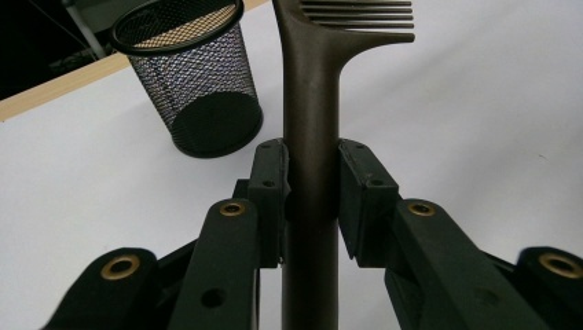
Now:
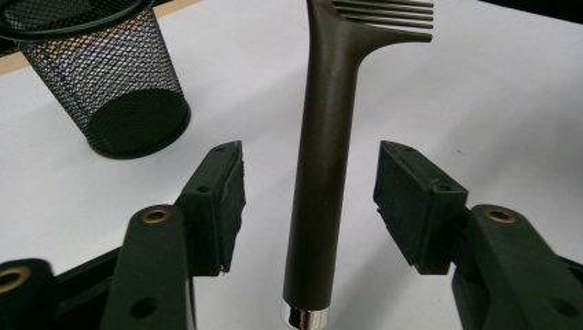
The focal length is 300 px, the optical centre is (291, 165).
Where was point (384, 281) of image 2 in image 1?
hidden
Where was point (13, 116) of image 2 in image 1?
[108, 119]
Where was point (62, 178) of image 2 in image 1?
[153, 175]
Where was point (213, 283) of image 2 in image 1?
hidden
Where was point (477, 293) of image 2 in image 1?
on the gripper
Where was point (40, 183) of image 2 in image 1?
[136, 179]
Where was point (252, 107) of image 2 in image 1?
hidden
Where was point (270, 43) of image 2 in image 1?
hidden
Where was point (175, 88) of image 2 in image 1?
[248, 91]
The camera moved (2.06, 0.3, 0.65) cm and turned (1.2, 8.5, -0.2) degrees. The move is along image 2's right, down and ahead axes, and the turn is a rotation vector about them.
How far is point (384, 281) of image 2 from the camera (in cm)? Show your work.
Same point in image 1: hidden, so can't triangulate
Estimated depth ≈ 16.2 cm
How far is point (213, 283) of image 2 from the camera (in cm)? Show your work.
Same point in image 1: hidden, so can't triangulate
Estimated depth ≈ 16.3 cm
